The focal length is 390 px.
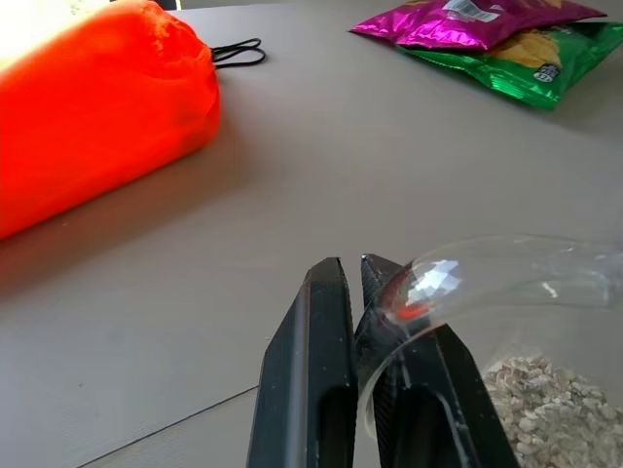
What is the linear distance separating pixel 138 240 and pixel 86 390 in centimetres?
7.1

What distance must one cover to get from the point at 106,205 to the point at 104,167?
22 millimetres

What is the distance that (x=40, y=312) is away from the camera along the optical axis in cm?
15.3

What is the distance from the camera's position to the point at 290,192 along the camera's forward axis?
0.701ft

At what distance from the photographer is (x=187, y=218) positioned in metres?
0.193

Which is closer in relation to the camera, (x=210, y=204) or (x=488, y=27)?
(x=210, y=204)

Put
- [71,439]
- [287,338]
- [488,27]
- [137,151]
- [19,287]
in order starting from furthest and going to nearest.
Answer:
[488,27] > [137,151] > [19,287] > [71,439] > [287,338]

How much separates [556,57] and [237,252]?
0.297 meters

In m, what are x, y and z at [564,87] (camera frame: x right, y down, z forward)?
(0.194, -0.113, 0.292)

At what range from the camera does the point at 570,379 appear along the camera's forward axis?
0.145 meters

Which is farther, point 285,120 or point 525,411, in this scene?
point 285,120

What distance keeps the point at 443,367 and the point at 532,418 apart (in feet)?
0.340

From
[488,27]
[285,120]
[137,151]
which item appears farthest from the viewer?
[488,27]

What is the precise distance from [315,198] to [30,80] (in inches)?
5.60

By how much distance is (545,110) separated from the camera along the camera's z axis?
0.305 m

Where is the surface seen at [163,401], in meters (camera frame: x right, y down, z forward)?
(-0.052, 0.059, 0.133)

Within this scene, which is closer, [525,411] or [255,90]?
[525,411]

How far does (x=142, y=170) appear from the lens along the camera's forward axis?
7.88 inches

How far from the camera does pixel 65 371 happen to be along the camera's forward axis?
0.453ft

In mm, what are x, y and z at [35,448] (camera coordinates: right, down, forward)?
(-88, 68, 121)

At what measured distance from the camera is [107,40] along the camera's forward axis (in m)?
0.185

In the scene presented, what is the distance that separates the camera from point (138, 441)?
124 mm
